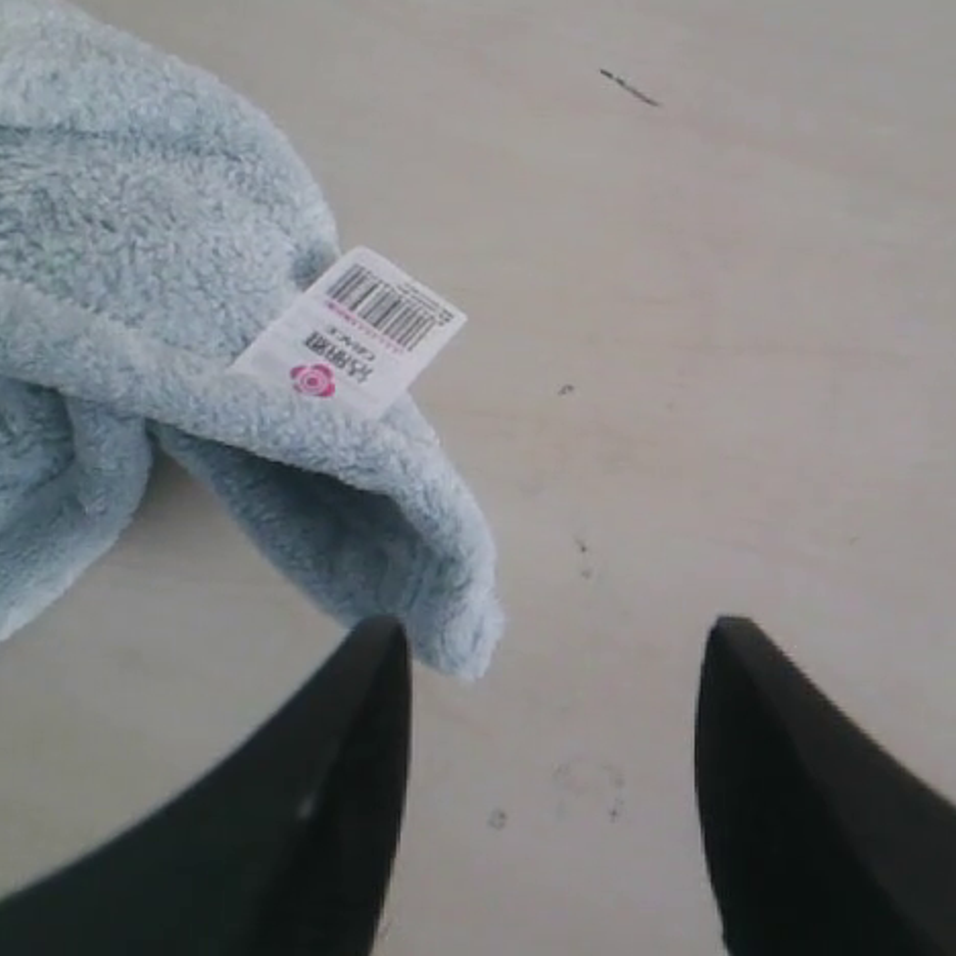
What distance is the towel at 121,221 from the robot's fingertips? Give it in millimetres. No need to be exact. Use a full sentence.
The separation between the fingertips and the towel at 121,221 measures 139 mm.
would 200 mm of forward travel leave the gripper short of the tag at 366,331
Return a boolean.
false
How far is the tag at 366,331 displaced vertically from the end effector's aim, in the end effector frame? Give it in millimetres. No need to be exact. Use a full sentence.
The gripper's vertical error to the tag at 366,331, expressed in its own frame, is 17 mm up.
